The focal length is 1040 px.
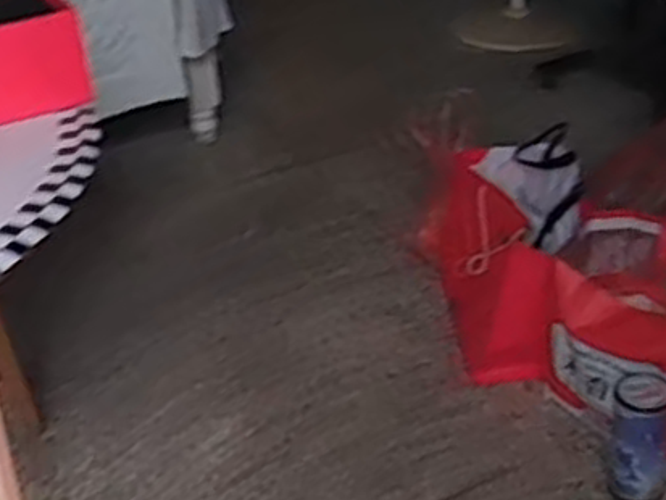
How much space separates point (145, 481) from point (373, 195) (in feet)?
2.562

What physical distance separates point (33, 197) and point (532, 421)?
842 mm

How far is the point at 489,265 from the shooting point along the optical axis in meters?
1.598

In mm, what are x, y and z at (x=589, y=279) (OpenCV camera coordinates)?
(353, 41, 1412)

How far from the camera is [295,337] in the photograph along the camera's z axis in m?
1.693

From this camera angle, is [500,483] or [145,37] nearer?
[500,483]

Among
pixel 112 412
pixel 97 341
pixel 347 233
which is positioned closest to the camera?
pixel 112 412

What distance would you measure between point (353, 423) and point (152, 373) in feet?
1.105

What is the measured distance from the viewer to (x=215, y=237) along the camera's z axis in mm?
2028

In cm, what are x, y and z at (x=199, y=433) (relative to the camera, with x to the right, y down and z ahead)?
(-18.9, 26.1, 150.9)

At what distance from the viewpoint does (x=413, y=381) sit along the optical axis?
1.585 m

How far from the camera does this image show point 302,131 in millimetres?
2232

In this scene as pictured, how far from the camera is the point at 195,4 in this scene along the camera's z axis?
2134 mm

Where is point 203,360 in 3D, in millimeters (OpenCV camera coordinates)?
(-200, 172, 1651)

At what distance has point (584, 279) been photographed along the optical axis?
1353 millimetres

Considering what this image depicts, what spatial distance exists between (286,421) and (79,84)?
638 millimetres

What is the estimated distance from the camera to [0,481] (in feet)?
3.633

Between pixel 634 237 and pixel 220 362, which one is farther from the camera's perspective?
pixel 220 362

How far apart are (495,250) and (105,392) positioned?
2.047ft

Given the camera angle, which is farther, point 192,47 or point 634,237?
point 192,47

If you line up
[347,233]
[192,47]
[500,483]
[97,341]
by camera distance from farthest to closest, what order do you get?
[192,47], [347,233], [97,341], [500,483]

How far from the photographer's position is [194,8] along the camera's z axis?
2136mm

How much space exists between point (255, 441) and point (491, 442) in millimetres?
332
